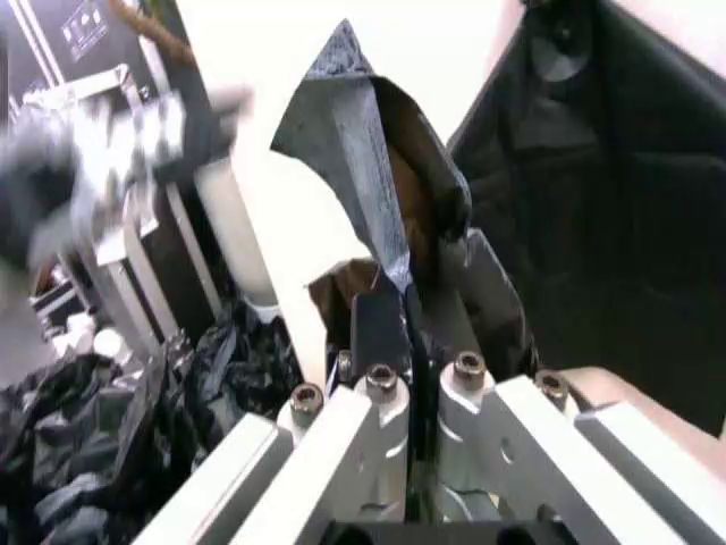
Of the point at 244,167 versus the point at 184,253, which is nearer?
the point at 244,167

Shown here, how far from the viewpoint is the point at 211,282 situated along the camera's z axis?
118.1cm

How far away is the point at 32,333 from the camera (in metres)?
1.426

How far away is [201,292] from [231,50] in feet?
2.233

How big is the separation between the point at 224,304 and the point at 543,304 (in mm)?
1010

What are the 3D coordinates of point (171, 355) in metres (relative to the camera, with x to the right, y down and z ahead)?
(-0.565, 0.183, 1.089)

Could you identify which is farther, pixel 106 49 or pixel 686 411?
pixel 106 49

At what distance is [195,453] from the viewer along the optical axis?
2.601 feet

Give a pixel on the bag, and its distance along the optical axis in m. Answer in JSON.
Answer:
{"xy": [363, 172], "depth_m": 0.121}

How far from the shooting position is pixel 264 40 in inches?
23.03

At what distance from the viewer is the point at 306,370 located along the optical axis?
0.893m

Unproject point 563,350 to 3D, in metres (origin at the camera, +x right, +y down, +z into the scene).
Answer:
(0.271, 0.077, 0.494)

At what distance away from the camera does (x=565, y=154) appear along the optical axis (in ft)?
1.332

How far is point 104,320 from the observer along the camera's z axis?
1654 millimetres

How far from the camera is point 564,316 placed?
0.476 metres

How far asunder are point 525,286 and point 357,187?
413 millimetres

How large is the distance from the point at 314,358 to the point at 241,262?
0.446 metres

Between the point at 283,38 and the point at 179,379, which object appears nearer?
the point at 283,38
